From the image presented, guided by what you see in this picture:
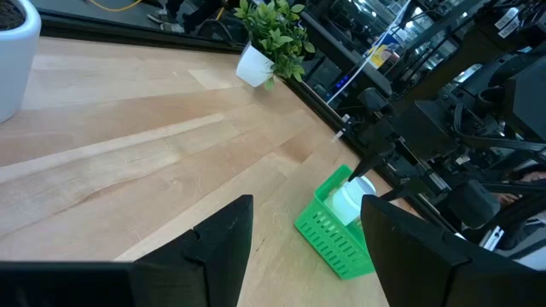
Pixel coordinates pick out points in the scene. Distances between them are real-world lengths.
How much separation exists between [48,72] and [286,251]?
11.78 inches

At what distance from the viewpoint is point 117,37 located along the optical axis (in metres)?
0.369

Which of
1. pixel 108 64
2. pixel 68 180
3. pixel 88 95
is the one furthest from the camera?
pixel 108 64

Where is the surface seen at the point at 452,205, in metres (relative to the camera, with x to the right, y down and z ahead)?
(0.175, 0.048, 0.270)

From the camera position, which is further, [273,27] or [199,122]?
[273,27]

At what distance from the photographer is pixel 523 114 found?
20.5 cm

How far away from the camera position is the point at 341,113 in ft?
3.410

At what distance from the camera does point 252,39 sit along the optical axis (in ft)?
1.758

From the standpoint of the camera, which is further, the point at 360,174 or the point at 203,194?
the point at 360,174

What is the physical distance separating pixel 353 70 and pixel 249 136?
74.8cm

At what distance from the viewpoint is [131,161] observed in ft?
0.841

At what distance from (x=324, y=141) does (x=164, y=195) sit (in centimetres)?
45.3

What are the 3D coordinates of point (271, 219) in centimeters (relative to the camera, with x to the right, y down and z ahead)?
(-0.4, 7.4, 32.7)

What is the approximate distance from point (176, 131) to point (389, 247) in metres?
0.293

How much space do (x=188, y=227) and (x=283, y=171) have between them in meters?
0.202

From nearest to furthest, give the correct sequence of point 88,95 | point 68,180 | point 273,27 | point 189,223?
point 68,180 < point 189,223 < point 88,95 < point 273,27

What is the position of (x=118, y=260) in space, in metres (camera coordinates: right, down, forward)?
(-0.110, 0.072, 0.191)

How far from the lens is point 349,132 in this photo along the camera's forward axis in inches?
29.73

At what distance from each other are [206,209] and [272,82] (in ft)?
1.163

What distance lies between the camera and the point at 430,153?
0.831 feet

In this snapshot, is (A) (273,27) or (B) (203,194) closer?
(B) (203,194)

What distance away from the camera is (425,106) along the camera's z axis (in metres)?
0.259

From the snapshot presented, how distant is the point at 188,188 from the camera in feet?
0.911
